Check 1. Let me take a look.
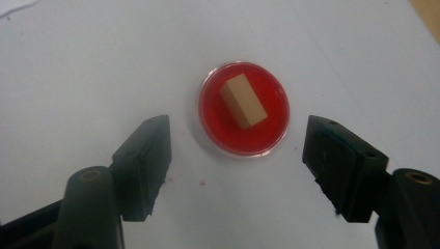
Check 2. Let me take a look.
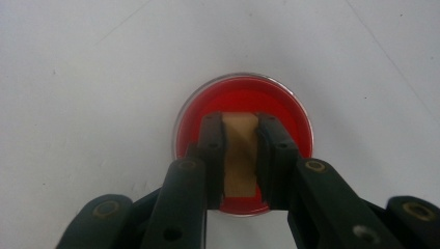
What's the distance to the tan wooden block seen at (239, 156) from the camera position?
0.099 m.

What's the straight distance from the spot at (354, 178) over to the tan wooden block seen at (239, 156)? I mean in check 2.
0.097 m.

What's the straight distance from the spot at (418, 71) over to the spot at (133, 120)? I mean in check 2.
0.188 m.

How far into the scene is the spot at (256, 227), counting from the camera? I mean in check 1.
0.183 m.

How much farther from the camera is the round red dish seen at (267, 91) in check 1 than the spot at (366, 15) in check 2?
0.044 m.

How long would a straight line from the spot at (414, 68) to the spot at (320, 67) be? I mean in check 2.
0.067 m.

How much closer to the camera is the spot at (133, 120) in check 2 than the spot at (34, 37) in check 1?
0.031 m.

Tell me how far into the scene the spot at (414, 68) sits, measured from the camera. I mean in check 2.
0.151 m.

